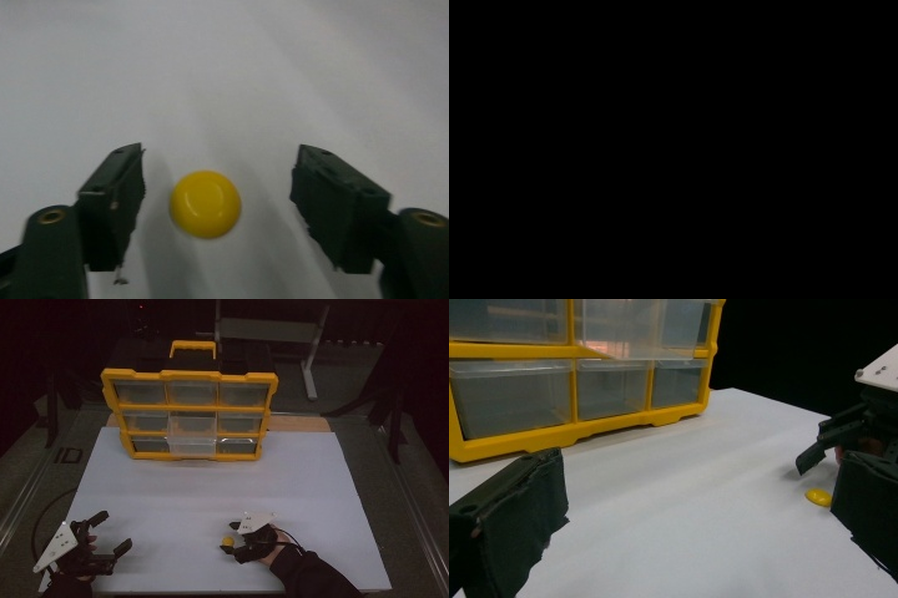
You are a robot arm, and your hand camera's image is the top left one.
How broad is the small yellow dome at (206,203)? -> ~0.029 metres
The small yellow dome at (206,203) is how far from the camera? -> ~0.110 metres
